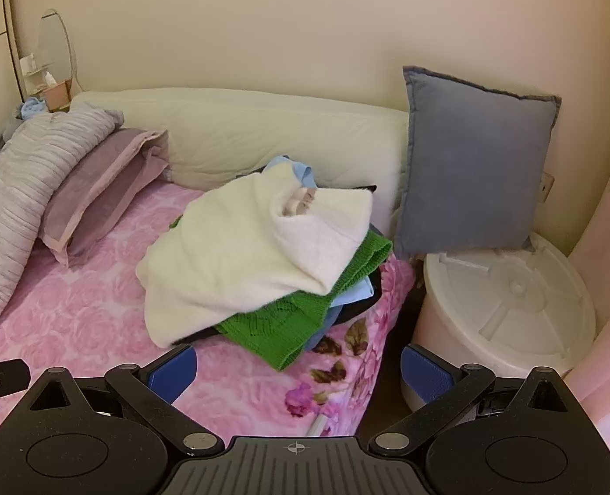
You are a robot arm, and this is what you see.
If you measured from the camera, would the surface at (58, 80) or the white garment at (249, 250) be closer?

white garment at (249, 250)

How far does the whole white tub at (511, 303) sit from the grey cushion at (472, 163) (meters)? No need to be exact.

0.32

distance from camera to the grey cushion at (472, 163) (meters)? No need to be exact.

0.60

So which is further, the green knit at (292, 320) or the whole white tub at (511, 303)?

whole white tub

Estimate depth: the surface at (221, 370). (Unit: meters) No need to be exact.

0.56

Any idea how far the surface at (285, 257) is from the green knit at (292, 320) (meters)? No need to be exact.

0.11

What distance is the surface at (216, 178) from the camera at (meters)? No need to be exact.

0.89

Where along the depth axis is the surface at (466, 244), counting from the camera (meters)? No need to be exact.

0.70

